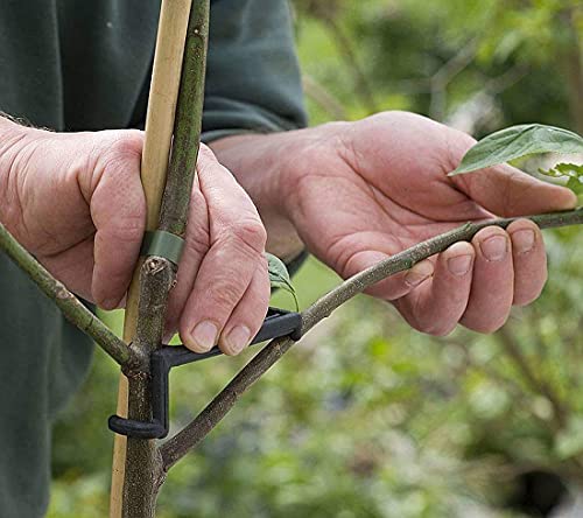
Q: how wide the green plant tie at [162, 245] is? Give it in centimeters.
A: approximately 1.2 centimeters
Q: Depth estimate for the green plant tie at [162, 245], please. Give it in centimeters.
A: approximately 81.1 centimeters
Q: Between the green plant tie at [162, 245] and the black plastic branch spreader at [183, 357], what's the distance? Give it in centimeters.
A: approximately 5.9 centimeters
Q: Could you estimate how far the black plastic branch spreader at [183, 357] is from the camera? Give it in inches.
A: approximately 31.6 inches
